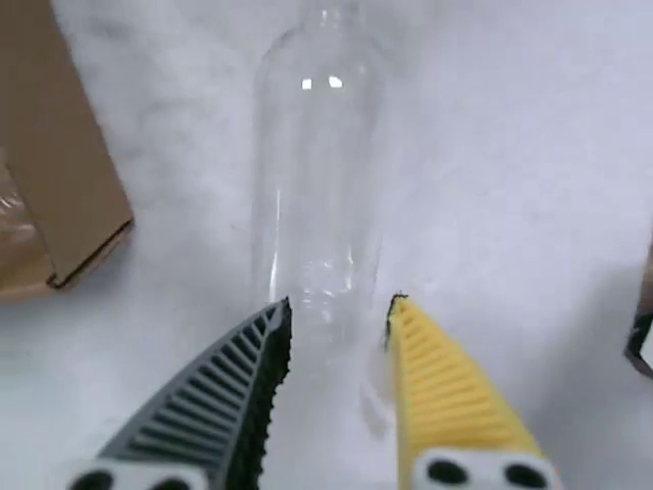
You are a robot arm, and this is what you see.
How far back from the lens is the counter seen at <510, 152>, in metres? Return JSON.
Answer: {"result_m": 0.164}
Roughly how far is the counter seen at <510, 152> from the uncapped bottle seen at <317, 174> in the actual scene, in metres? Return JSON.
Answer: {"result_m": 0.069}
Is point <628, 308> further away from the camera than point <500, 63>? Return JSON.
Answer: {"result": true}
In terms of distance from the camera, by what margin does point <220, 236> exceed point <180, 44>, in metres? Return JSON.
Answer: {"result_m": 0.029}
How much larger is the depth of the uncapped bottle seen at <317, 174> than that of point <510, 446>, in metres? Return JSON.
Answer: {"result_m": 0.090}
Camera distance of point <68, 82>, in metres? Return JSON.
Answer: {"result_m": 0.155}
what depth is point <4, 186> at
In metres, please. Return JSON.
Answer: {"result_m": 0.178}
